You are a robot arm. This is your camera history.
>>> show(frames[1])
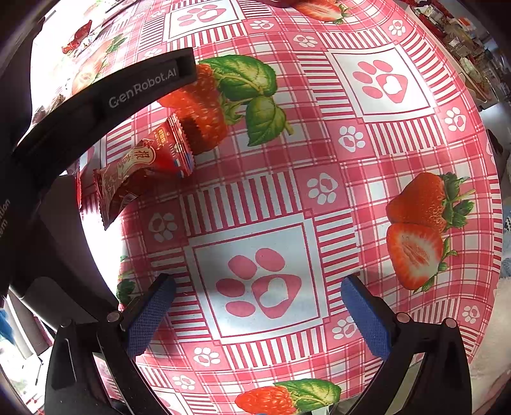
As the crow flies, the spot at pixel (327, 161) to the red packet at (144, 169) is 230 millimeters.
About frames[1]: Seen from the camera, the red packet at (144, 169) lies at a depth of 200 millimeters.
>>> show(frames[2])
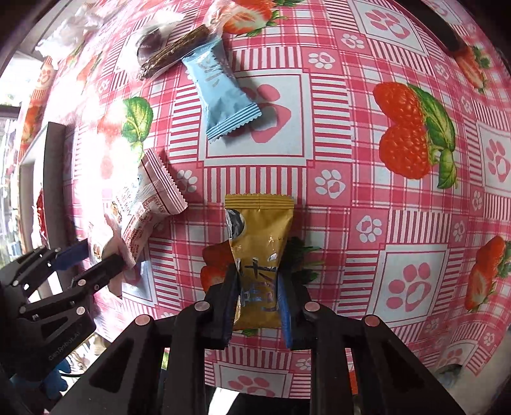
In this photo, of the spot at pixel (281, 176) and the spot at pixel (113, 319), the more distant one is the spot at pixel (113, 319).
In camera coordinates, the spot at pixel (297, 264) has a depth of 162 millimeters.
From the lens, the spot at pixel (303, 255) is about 161 millimeters away.
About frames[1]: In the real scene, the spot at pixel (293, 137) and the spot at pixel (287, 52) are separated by 168 millimeters, point to point.
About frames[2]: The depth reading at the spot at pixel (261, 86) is 149 millimeters.
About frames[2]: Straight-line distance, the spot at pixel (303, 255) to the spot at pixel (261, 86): 154 millimeters.
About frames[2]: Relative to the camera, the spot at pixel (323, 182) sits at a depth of 152 millimeters.
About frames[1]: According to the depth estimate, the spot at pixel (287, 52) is 239 millimeters from the camera.
